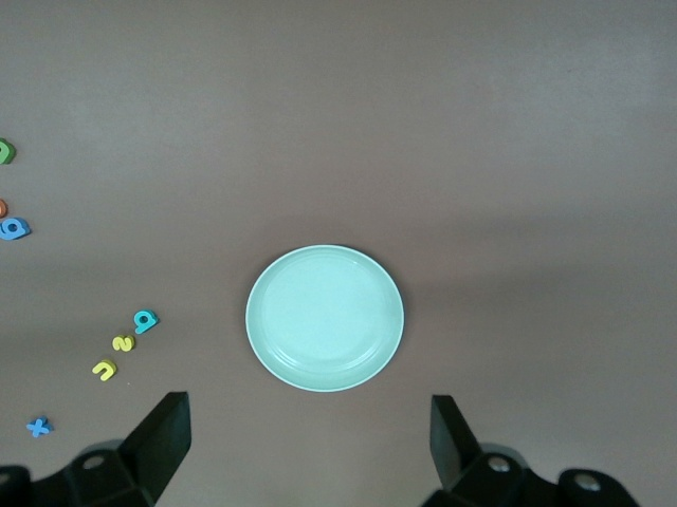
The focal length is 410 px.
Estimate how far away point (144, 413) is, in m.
0.567
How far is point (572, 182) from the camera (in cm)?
50.2
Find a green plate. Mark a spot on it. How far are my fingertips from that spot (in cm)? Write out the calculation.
Where the fingertips would meet: pixel (314, 403), depth ≈ 16.4 cm
Green plate: pixel (325, 318), depth ≈ 53.4 cm
Forward = object depth - fingertip depth = 53.4 - 16.4 = 37.0 cm
Right of the fingertips ≈ -1.0 cm
Down from the fingertips ≈ 2.3 cm
Total distance = sqrt(forward^2 + right^2 + down^2) = sqrt(37.0^2 + (-1.0)^2 + 2.3^2) = 37.1 cm
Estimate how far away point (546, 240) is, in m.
0.518
